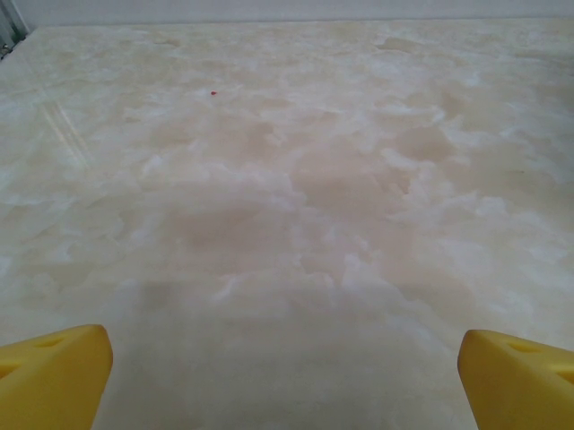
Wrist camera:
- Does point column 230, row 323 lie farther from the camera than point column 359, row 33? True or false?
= False.
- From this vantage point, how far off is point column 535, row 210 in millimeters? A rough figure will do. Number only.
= 195
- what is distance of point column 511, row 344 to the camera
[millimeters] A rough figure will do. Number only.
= 81
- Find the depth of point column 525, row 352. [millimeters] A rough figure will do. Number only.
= 77
